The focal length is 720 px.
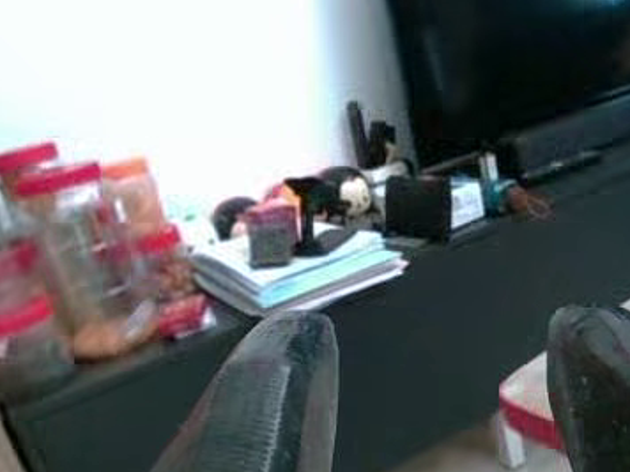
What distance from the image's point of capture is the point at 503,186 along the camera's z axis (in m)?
1.16

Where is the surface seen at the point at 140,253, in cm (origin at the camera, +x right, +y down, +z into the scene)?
(-24.9, 2.7, 106.8)

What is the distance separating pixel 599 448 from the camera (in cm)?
7.8

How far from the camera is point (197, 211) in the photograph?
4.387 feet

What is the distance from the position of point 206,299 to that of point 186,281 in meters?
0.05

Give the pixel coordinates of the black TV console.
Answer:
(422,334)

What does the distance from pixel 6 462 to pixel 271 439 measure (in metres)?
0.82

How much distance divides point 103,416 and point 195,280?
0.30 metres

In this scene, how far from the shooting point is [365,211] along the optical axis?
4.404ft

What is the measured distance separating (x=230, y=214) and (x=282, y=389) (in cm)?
123.9

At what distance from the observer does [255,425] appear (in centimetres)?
6.6

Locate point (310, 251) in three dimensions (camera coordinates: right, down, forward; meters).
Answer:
(-0.005, 0.023, 1.034)

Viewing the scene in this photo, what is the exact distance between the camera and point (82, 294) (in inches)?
39.38

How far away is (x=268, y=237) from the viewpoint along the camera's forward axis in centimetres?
103.4

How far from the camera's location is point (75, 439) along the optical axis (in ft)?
2.99
